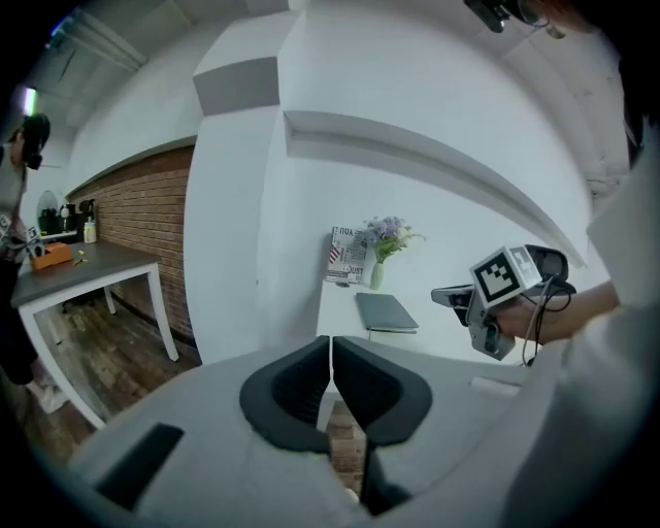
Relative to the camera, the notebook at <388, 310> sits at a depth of 18 in.
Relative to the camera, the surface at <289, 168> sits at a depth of 27 in.
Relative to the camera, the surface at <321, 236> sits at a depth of 29 in.
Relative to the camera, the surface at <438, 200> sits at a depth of 28 in.
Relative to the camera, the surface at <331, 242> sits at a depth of 27 in.
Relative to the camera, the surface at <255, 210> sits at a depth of 21 in.
